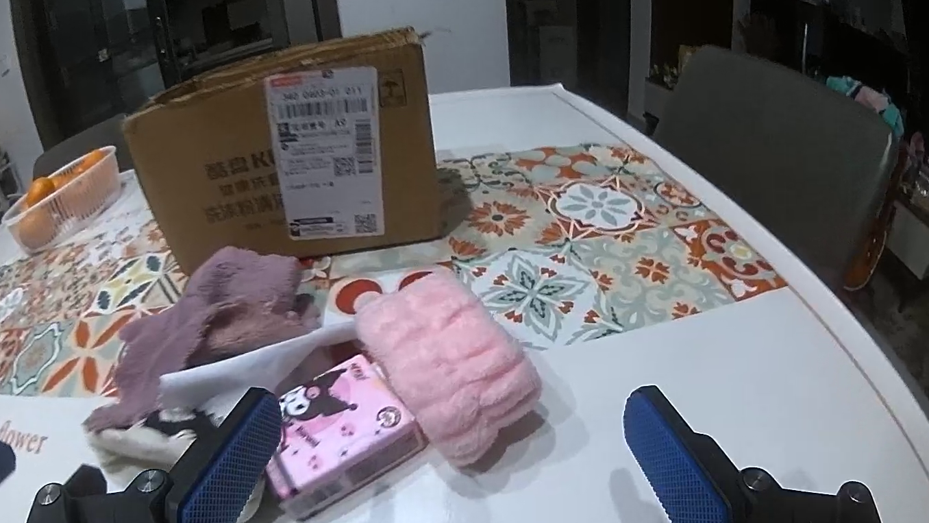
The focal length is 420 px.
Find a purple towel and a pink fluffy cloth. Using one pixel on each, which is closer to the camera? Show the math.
Purple towel: pixel (238, 303), depth ≈ 19.6 cm
Pink fluffy cloth: pixel (458, 371), depth ≈ 16.0 cm
Comparison: 16.0 < 19.6
Closer to the camera: pink fluffy cloth
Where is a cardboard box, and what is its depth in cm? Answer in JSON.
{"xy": [211, 170], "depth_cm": 26.2}
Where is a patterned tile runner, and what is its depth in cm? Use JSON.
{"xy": [576, 244], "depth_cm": 30.8}
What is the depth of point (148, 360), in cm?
19.4
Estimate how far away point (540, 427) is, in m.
0.191
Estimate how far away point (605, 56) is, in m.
2.792
